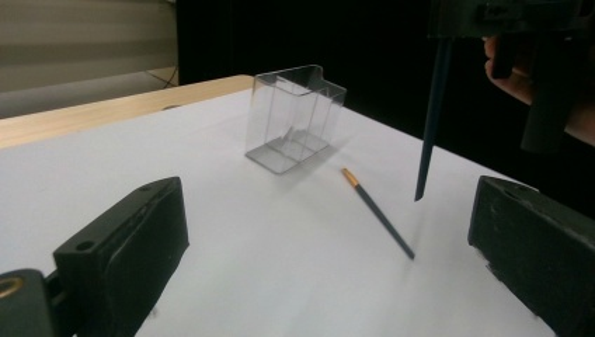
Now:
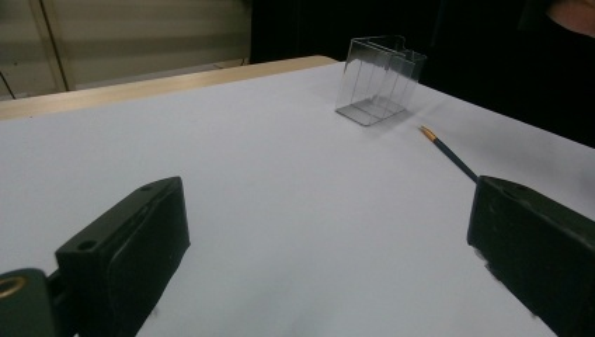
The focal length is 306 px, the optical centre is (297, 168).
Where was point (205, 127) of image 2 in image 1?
[62, 195]
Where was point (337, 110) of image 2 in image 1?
[247, 154]
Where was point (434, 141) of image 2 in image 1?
[356, 187]
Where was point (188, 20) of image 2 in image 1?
[107, 24]
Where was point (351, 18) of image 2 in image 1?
[284, 30]
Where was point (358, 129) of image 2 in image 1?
[270, 179]
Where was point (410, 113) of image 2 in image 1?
[334, 148]
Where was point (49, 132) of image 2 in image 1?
out of view
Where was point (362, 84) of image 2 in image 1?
[272, 127]
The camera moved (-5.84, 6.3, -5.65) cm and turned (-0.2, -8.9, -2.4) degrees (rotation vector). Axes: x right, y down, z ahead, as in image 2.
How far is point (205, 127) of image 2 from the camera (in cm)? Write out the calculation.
Match in image 1: (62, 195)
Lens distortion: small
With the camera's turn undone = (62, 195) rotated by (0.2, 8.9, 2.4) degrees = (129, 183)
Shift in x = 129 - 205 = -76 px
Pixels from centre = 129 - 297 = -168 px
Depth = (focal length × move right - pixels from centre × move ahead) / shift = (306 × (-5.84) - (-168) × (-5.65)) / (-76) = (-1787.04 - 949.2) / (-76) = -2736.24 / (-76) = 36.0 cm
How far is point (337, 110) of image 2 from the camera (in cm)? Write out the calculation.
Match in image 1: (247, 154)
Lens distortion: small
With the camera's turn undone = (247, 154) rotated by (0.2, 8.9, 2.4) degrees = (296, 152)
Shift in y = 152 - 110 = 42 px
Pixels from centre = 152 - 168 = -16 px
Depth = (focal length × move down - pixels from centre × move ahead) / shift = (306 × 6.3 - (-16) × (-5.65)) / 42 = (1927.8 - 90.4) / 42 = 1837.4 / 42 = 43.7 cm
